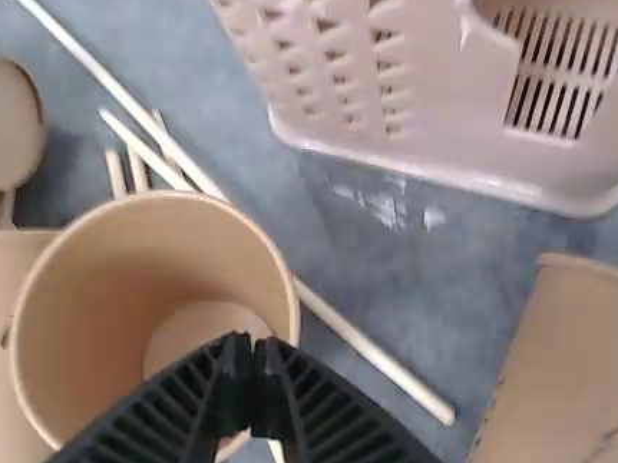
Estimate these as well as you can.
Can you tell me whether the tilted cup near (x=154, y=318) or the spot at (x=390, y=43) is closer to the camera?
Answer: The spot at (x=390, y=43)
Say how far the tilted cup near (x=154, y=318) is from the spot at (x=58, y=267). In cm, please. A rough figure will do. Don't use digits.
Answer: Six centimetres
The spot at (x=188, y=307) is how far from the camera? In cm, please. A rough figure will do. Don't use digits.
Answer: Twenty-five centimetres
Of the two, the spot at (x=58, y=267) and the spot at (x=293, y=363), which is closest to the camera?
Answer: The spot at (x=293, y=363)
